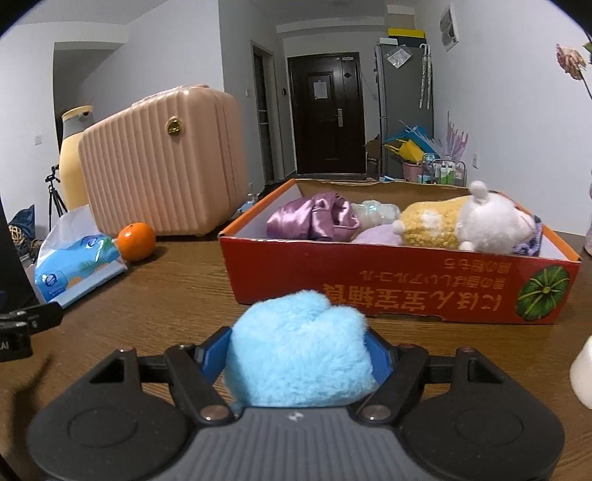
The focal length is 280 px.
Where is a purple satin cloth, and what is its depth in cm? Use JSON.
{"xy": [315, 218], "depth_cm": 24.1}
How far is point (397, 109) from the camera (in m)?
2.294
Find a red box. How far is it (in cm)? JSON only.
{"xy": [407, 285], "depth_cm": 19.8}
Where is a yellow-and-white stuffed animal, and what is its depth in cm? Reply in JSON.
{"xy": [463, 226], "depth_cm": 17.6}
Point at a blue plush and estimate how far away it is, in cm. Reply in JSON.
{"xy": [296, 355], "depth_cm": 11.3}
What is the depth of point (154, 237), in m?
0.376
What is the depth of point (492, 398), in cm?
5.2
